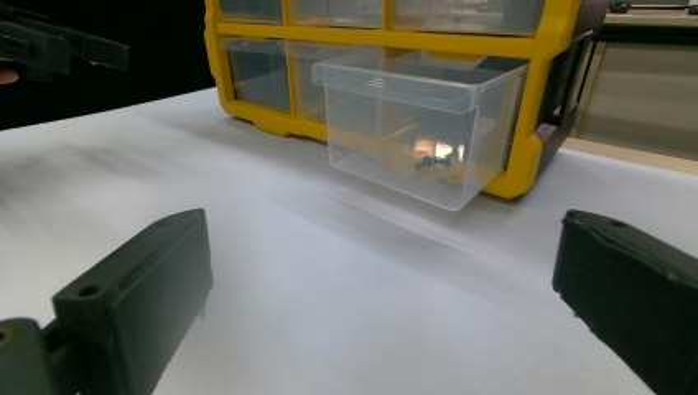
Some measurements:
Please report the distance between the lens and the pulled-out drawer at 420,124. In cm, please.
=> 22.0 centimeters
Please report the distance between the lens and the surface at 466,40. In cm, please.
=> 25.1 centimeters
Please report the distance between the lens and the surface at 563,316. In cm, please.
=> 18.2 centimeters
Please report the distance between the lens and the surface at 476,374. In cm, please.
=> 15.6 centimeters
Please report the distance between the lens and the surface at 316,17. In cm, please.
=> 34.2 centimeters
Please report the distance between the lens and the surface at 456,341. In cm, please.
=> 17.1 centimeters
